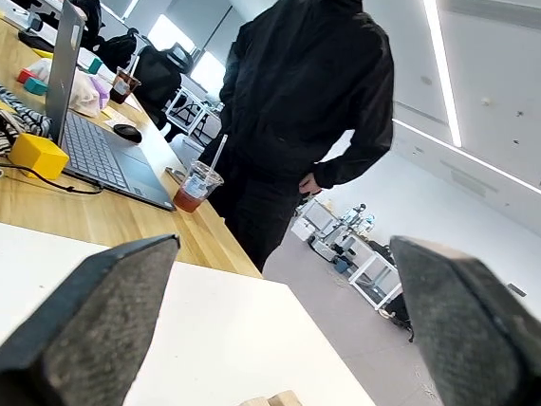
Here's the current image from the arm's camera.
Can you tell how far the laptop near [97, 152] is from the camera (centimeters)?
66.4 cm.

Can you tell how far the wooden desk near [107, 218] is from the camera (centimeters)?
50.1 cm.

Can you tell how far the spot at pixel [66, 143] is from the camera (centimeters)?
59.4 cm.

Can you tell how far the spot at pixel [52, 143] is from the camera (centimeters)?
48.7 cm.

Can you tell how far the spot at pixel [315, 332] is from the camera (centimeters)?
63.6 cm.

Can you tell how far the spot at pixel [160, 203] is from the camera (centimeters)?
66.8 cm.

